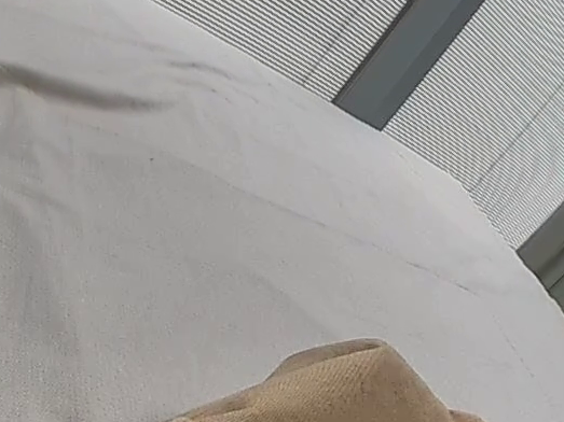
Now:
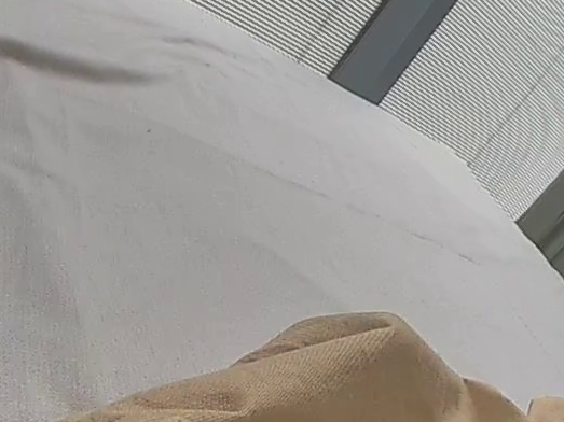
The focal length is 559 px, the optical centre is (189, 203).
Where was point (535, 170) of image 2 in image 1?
[536, 199]
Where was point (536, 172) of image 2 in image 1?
[537, 202]
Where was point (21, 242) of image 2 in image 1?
[25, 270]
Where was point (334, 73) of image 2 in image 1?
[338, 99]
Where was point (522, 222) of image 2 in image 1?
[521, 251]
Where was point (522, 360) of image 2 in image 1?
[513, 391]
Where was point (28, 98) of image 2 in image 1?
[36, 126]
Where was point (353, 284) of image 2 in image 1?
[346, 314]
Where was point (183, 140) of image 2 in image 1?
[186, 168]
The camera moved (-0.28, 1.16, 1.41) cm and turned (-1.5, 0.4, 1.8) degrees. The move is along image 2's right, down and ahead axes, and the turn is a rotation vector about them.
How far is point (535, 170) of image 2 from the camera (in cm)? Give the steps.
Match in image 1: (536, 199)
Lens distortion: too large to triangulate
Estimated depth ≈ 180.3 cm
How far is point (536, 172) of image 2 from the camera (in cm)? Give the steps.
Match in image 1: (537, 202)
Lens distortion: too large to triangulate
Estimated depth ≈ 181.0 cm
